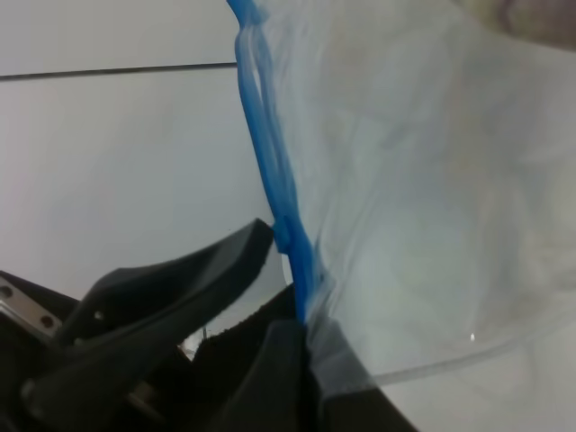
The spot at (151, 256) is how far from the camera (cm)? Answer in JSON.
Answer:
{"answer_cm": 83.0}
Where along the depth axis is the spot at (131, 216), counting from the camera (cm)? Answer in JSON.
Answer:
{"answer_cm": 79.6}
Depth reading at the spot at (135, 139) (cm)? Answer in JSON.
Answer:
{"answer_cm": 74.6}
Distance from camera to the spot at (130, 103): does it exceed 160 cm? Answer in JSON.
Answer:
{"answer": false}
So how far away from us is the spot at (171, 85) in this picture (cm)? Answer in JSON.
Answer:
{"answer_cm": 72.4}
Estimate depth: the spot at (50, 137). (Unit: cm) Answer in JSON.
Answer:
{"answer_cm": 72.0}
